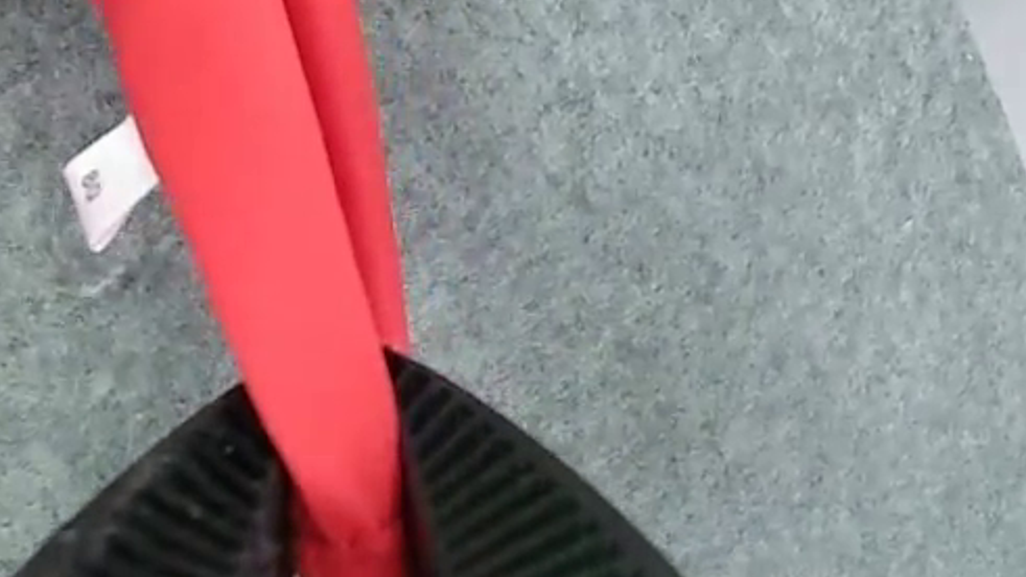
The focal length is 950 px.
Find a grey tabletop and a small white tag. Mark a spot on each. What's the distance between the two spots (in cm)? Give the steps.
Grey tabletop: at (707, 170), depth ≈ 32.2 cm
Small white tag: at (107, 182), depth ≈ 24.9 cm
Difference in the image plane ≈ 17.9 cm
Depth difference = 32.2 - 24.9 = 7.3 cm
Total distance = √(difference in the image plane² + depth difference²) = √(17.9² + 7.3²) = 19.3 cm
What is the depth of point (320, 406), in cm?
11.4
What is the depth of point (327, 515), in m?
0.114
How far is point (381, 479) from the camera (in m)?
0.117
